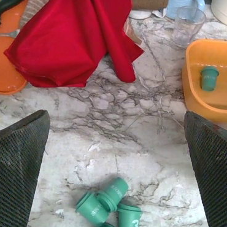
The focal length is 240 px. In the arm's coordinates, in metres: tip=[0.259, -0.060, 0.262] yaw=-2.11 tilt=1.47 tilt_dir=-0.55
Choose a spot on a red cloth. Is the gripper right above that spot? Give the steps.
Red cloth: pixel (72, 31)
Going straight down, the gripper lands at: (100, 189)
Gap right in the picture ≈ -0.064 m
Gap up in the picture ≈ 0.272 m
Picture right, in the arm's axes = (cos(yaw), sin(yaw)) = (cos(-2.11), sin(-2.11)) = (-0.513, -0.858)
Picture up, in the arm's axes = (-sin(yaw), cos(yaw)) = (0.858, -0.513)
Move = gap right × picture right + gap up × picture up = -0.064 × (-0.513, -0.858) + 0.272 × (0.858, -0.513) = (0.266, -0.085) m
Goal = tip + move = (0.259, -0.060) + (0.266, -0.085) = (0.525, -0.145) m
Distance to move = √(0.266² + (-0.085)²) = 0.279 m
Lined up (within 0.02 m)? 0.279 ≥ 0.02, so no
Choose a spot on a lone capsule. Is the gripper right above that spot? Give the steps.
Lone capsule: pixel (208, 77)
Going straight down, the gripper lands at: (100, 189)
Gap right in the picture ≈ 0.202 m
Gap up in the picture ≈ 0.206 m
Picture right, in the arm's axes = (cos(yaw), sin(yaw)) = (cos(-2.11), sin(-2.11)) = (-0.513, -0.858)
Picture up, in the arm's axes = (-sin(yaw), cos(yaw)) = (0.858, -0.513)
Move = gap right × picture right + gap up × picture up = 0.202 × (-0.513, -0.858) + 0.206 × (0.858, -0.513) = (0.073, -0.279) m
Goal = tip + move = (0.259, -0.060) + (0.073, -0.279) = (0.332, -0.339) m
Distance to move = √(0.073² + (-0.279)²) = 0.288 m
Lined up (within 0.02 m)? 0.288 ≥ 0.02, so no
